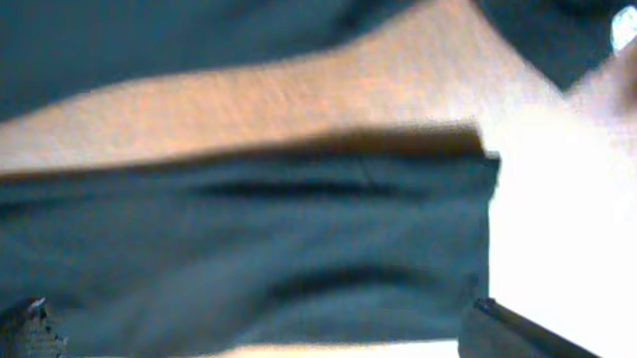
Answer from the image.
the dark fabric near 296,249 distance from fingertips: 17 cm.
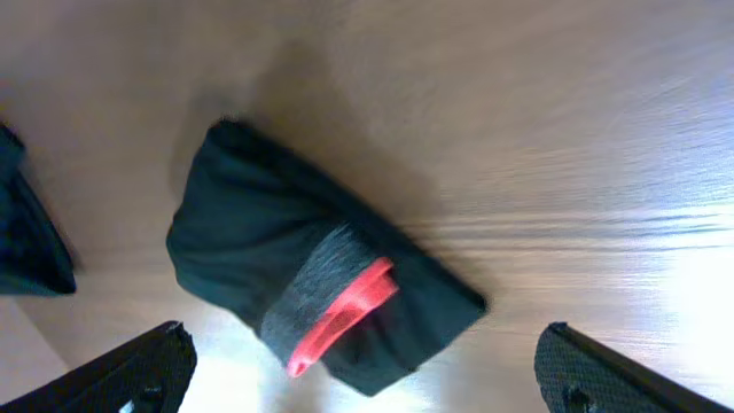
the black garment near 264,207 distance from fingertips: 19 cm.
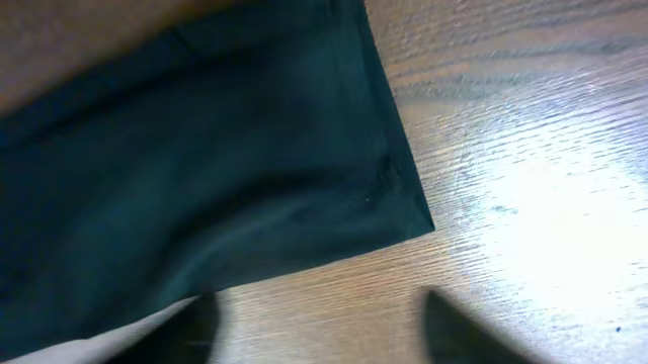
the dark fabric near 208,171 distance from fingertips: 9 cm.
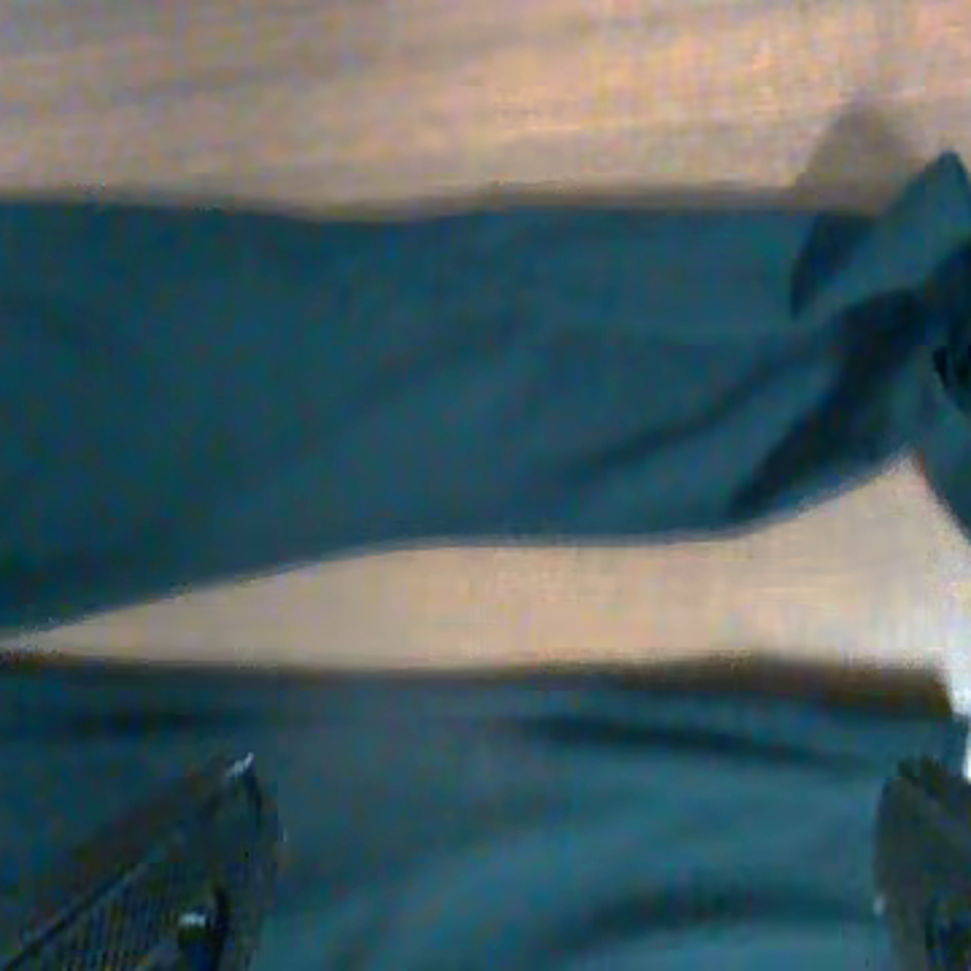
the dark fabric near 575,821 distance from fingertips: 24 cm.
